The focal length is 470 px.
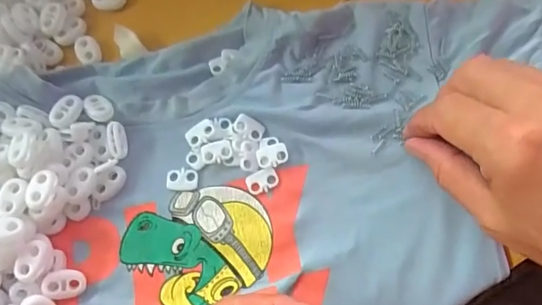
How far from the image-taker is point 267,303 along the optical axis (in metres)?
0.212

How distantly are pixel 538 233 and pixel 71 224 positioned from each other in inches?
9.58

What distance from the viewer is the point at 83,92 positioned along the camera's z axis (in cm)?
29.3

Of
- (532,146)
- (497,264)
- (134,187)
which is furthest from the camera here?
(134,187)

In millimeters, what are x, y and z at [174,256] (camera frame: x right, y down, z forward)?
(-55, 60, 268)

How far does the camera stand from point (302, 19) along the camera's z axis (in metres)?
0.293

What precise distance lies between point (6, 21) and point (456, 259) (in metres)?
0.306

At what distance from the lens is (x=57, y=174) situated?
0.264 m

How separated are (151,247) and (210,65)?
4.61 inches

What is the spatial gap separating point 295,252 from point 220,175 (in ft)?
0.207

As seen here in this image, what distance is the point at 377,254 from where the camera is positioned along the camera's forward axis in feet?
0.851

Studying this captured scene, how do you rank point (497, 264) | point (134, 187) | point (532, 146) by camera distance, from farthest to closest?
point (134, 187) > point (497, 264) > point (532, 146)

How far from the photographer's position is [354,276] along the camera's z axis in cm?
25.6

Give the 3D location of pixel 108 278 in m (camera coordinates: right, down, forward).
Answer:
(-0.092, 0.071, 0.266)

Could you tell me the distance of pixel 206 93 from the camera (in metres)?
0.293

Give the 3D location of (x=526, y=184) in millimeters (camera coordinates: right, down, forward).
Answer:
(107, 13, 196)

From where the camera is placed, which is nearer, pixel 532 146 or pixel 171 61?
pixel 532 146

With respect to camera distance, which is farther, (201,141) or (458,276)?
(201,141)

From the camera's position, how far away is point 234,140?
0.280 meters

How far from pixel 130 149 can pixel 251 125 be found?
0.075 meters

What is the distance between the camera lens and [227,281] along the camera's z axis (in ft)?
0.859

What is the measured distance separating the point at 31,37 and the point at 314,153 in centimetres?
19.9

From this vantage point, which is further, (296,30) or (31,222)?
(296,30)
